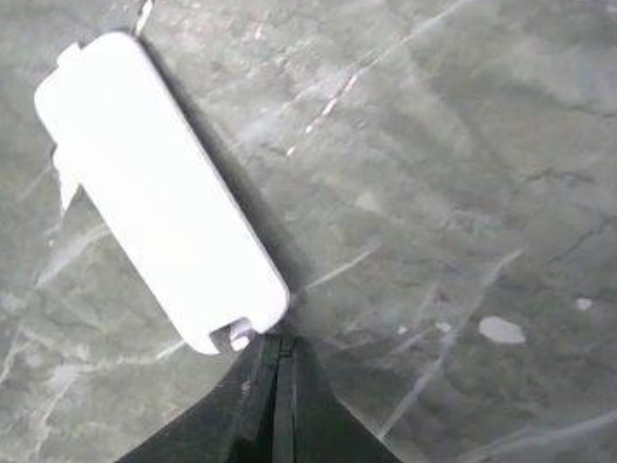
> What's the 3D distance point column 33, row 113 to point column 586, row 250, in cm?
10.5 centimetres.
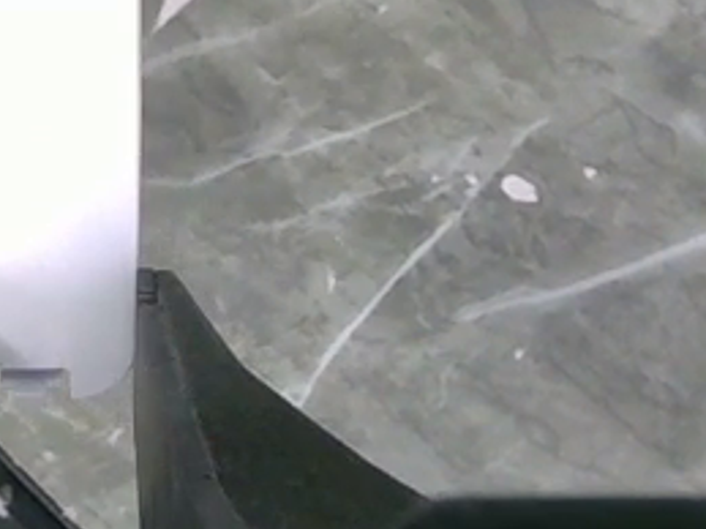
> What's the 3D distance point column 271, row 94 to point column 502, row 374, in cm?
8.4 centimetres.
